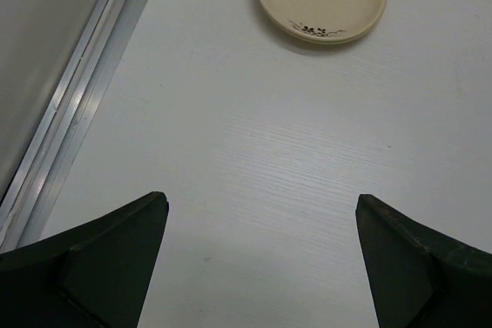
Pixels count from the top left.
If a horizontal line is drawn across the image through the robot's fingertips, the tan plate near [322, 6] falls above it.
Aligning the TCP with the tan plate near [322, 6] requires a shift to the right.
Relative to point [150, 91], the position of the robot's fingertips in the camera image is lower.
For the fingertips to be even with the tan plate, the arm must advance 311 mm.
